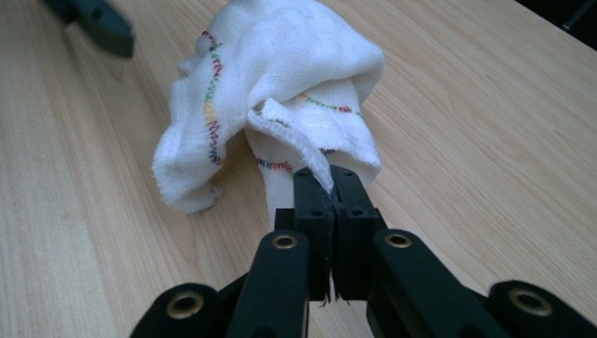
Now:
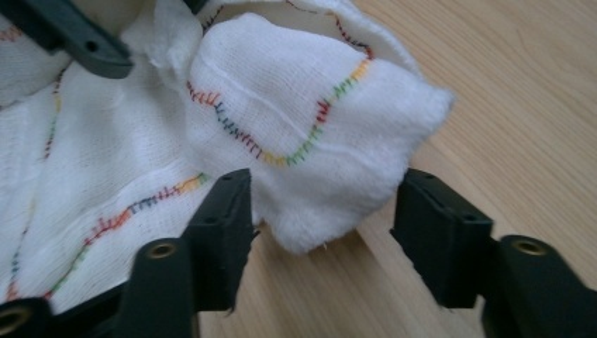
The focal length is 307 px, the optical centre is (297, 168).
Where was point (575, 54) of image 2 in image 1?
[485, 113]
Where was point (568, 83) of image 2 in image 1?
[480, 132]
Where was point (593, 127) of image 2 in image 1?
[495, 161]
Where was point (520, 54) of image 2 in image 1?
[450, 109]
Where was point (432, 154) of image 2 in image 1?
[389, 171]
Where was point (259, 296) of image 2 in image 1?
hidden
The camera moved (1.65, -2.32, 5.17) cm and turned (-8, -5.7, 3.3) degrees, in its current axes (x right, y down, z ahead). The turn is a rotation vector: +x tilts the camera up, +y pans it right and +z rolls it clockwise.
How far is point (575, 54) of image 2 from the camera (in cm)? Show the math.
Match in image 1: (485, 113)
Lens distortion: small
Corrected for the turn = (485, 113) rotated by (8, 5.7, -3.3) degrees = (534, 48)
Disparity in x = 534 - 575 = -41 px
Pixels from centre = 534 - 297 = 237 px
Depth = (focal length · move right - pixels from centre · move ahead) / disparity = (307 · 1.65 - 237 · 5.17) / (-41) = (506.55 - 1225.29) / (-41) = -718.74 / (-41) = 17.5 cm
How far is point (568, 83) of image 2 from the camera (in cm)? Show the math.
Match in image 1: (480, 132)
Lens distortion: small
Corrected for the turn = (480, 132) rotated by (8, 5.7, -3.3) degrees = (527, 71)
Disparity in x = 527 - 568 = -41 px
Pixels from centre = 527 - 297 = 230 px
Depth = (focal length · move right - pixels from centre · move ahead) / disparity = (307 · 1.65 - 230 · 5.17) / (-41) = (506.55 - 1189.1) / (-41) = -682.55 / (-41) = 16.6 cm
